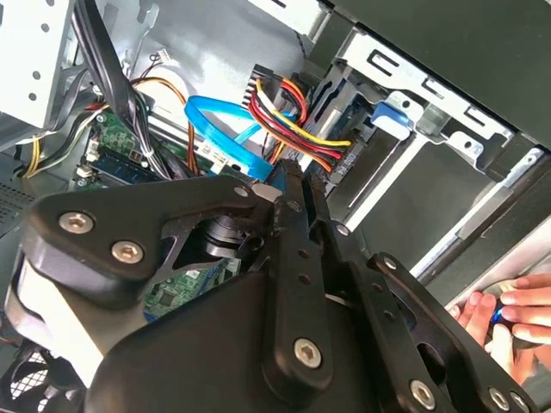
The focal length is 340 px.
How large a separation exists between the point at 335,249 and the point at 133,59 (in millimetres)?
201

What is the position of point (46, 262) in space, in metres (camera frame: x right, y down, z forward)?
(-0.043, 0.011, 0.065)

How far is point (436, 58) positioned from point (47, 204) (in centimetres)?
12.9

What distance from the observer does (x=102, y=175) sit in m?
0.301

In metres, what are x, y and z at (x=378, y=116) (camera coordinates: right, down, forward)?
(0.044, -0.037, 0.144)

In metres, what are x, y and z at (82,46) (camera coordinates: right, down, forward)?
(-0.094, -0.078, 0.166)

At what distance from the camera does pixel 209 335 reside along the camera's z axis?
0.213 feet

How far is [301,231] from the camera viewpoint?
0.104 metres

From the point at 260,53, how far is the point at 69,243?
257 millimetres

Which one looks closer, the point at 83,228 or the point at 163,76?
the point at 83,228

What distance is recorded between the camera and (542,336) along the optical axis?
33.9 cm

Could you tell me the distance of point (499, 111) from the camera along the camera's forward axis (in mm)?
131

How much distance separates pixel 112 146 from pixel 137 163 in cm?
2.8

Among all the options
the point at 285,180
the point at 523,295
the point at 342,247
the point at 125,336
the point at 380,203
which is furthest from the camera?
the point at 523,295

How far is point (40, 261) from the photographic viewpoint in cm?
6.5

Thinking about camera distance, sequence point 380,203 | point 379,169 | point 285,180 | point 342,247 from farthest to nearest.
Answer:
1. point 380,203
2. point 379,169
3. point 285,180
4. point 342,247

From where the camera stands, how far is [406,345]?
75 mm

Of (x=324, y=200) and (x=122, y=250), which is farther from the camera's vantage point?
(x=324, y=200)

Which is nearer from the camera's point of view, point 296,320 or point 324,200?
point 296,320

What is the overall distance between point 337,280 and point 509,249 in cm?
10.8

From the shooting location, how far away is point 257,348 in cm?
6.7

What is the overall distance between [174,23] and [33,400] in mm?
349

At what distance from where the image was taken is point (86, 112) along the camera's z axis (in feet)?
0.934
